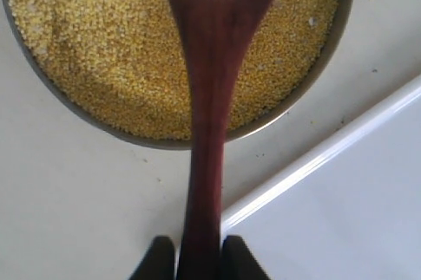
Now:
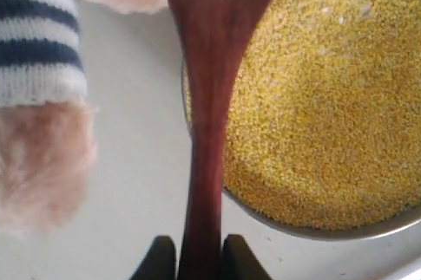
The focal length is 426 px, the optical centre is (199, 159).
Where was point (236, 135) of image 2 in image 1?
[78, 41]
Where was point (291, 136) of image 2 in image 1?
[143, 42]
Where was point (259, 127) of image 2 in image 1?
[105, 32]
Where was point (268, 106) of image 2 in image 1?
[113, 7]
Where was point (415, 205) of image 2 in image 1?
[272, 108]
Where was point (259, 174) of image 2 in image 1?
[111, 86]
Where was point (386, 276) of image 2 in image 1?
[262, 185]
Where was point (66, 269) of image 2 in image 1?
out of view
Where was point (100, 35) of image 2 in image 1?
out of view
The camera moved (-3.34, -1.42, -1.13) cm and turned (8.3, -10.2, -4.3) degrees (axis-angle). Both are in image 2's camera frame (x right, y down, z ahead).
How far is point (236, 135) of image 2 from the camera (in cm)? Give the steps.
In image 1: (78, 41)
Lens distortion: small
Without the rotation = (78, 41) rotated by (-8.3, 10.2, 4.3) degrees = (165, 103)
Parallax in x = 165 − 236 = -71 px
Pixels from centre = 165 − 199 = -34 px
Depth = (focal length × move right − pixels from centre × move ahead) / parallax = (426 × (-3.34) − (-34) × (-1.13)) / (-71) = (-1422.84 − 38.42) / (-71) = -1461.26 / (-71) = 20.6 cm
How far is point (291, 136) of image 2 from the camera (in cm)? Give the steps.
In image 1: (143, 42)
Lens distortion: small
Without the rotation = (143, 42) rotated by (-8.3, 10.2, 4.3) degrees = (226, 106)
Parallax in x = 226 − 291 = -65 px
Pixels from centre = 226 − 199 = 27 px
Depth = (focal length × move right − pixels from centre × move ahead) / parallax = (426 × (-3.34) − 27 × (-1.13)) / (-65) = (-1422.84 − (-30.51)) / (-65) = -1392.33 / (-65) = 21.4 cm
